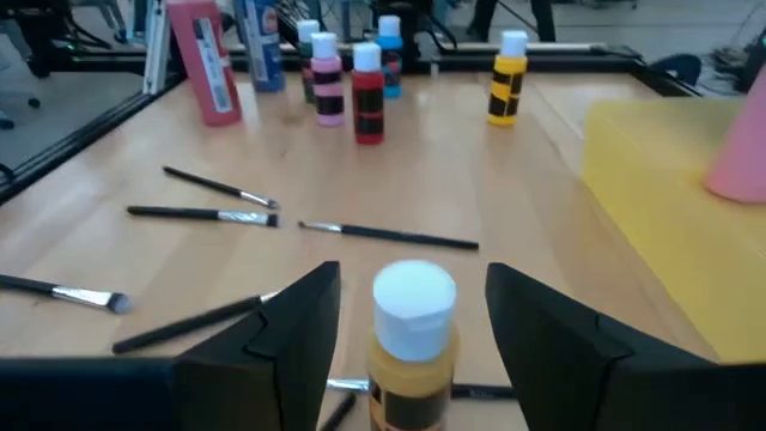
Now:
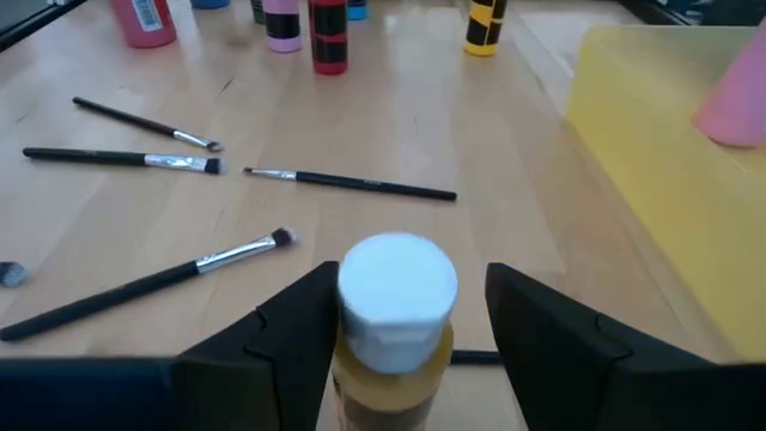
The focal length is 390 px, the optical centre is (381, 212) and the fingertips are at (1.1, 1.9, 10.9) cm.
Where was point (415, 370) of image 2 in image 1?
[436, 360]
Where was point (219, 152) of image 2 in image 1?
[277, 209]
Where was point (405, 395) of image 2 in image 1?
[426, 382]
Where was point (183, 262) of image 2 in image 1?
[250, 296]
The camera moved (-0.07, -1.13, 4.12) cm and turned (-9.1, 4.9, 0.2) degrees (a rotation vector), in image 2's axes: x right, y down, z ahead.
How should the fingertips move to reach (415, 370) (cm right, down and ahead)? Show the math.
Same point in image 1: (436, 360)
Lens distortion: small
Corrected for the turn = (436, 360) rotated by (9.1, -4.9, -0.2) degrees = (401, 292)
Shift in y = 292 - 370 = -78 px
Pixels from centre = 292 - 212 = 80 px
Depth = (focal length * move down - pixels from centre * move ahead) / shift = (390 * (-1.13) - 80 * 4.12) / (-78) = (-440.7 - 329.6) / (-78) = -770.3 / (-78) = 9.9 cm
Right of the camera = (x - centre x) * depth / focal length = (415 - 381) * 9.9 / 390 = 0.9 cm
Down from the camera = (y - centre y) * depth / focal length = (370 - 212) * 9.9 / 390 = 4.0 cm
From the fingertips = (right, down, depth) - fingertips = (0.9, 4.0, 9.9) - (1.1, 1.9, 10.9) = (-0.2, 2.1, -1.0) cm
Between the fingers? maybe
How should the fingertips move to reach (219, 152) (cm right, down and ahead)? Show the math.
Same point in image 1: (277, 209)
Lens distortion: small, but there's too little parallax to triangulate reliably
Estimated depth ≈ 27.3 cm
Right of the camera = (x - centre x) * depth / focal length = (219 - 381) * 27.3 / 390 = -11.3 cm
Down from the camera = (y - centre y) * depth / focal length = (152 - 212) * 27.3 / 390 = -4.2 cm
From the fingertips = (right, down, depth) - fingertips = (-11.3, -4.2, 27.3) - (1.1, 1.9, 10.9) = (-12.4, -6.1, 16.4) cm
Between the fingers? no
